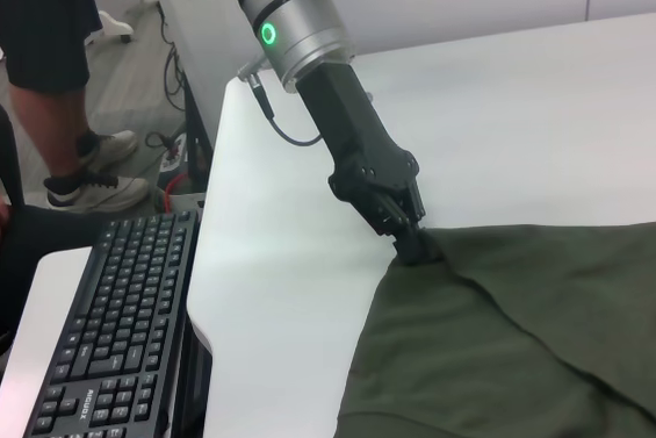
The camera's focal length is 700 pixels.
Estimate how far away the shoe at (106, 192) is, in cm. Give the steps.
Physical size ≈ 28.3 cm
Edges: (48, 192), (148, 192)
Apparent size = 148 − 48 = 100 px
Distance from the camera = focal length × physical size ÷ apparent size = 700 × 28.3 ÷ 100 = 198.1 cm
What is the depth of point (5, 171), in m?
1.179
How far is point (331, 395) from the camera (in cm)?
40.0
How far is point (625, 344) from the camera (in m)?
0.387
